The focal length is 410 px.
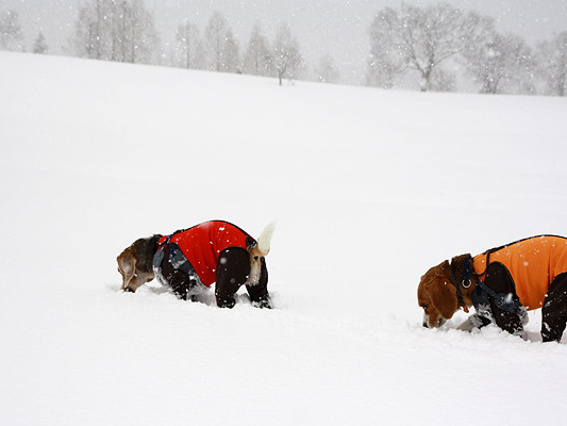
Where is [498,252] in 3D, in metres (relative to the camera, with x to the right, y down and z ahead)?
(2.04, 0.38, 3.91)

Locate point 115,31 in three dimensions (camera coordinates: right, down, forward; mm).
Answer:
(-20366, -21947, 50473)

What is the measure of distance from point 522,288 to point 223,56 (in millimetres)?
60761

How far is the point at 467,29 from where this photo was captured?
45046mm

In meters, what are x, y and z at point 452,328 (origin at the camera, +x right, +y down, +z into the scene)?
(1.63, 1.11, 3.98)

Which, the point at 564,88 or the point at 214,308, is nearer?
the point at 214,308

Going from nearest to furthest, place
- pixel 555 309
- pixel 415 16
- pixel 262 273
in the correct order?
pixel 555 309 < pixel 262 273 < pixel 415 16

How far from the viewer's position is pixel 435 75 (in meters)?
54.3

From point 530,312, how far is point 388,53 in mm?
47467

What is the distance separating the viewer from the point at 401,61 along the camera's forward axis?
46.8 meters

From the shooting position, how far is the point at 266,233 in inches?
172

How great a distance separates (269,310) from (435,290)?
158 cm

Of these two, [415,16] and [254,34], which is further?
[254,34]

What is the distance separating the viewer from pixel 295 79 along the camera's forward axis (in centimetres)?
4293

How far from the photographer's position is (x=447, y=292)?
3899 mm

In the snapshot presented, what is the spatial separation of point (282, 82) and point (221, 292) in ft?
110

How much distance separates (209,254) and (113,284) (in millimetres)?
1395

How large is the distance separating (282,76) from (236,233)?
120 feet

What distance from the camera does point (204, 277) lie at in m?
4.62

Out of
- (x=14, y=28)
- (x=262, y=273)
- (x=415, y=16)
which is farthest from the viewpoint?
(x=14, y=28)

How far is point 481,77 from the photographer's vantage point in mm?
51545

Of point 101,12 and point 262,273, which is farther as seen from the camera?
point 101,12

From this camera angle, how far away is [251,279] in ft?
14.8
